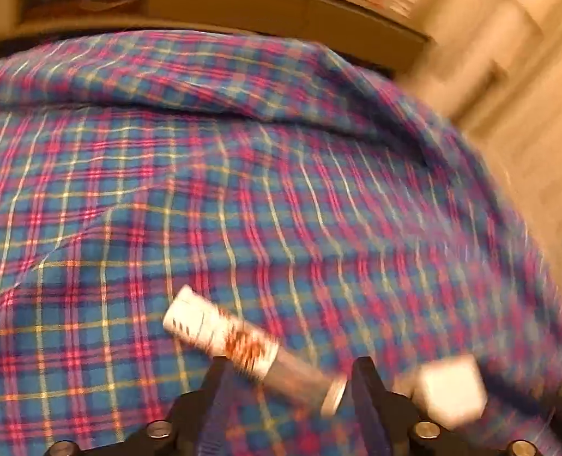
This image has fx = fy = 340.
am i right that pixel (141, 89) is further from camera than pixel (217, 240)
yes

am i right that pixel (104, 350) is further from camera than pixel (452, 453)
yes

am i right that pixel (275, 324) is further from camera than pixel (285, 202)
no

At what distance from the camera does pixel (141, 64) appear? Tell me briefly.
0.198 m from the camera.

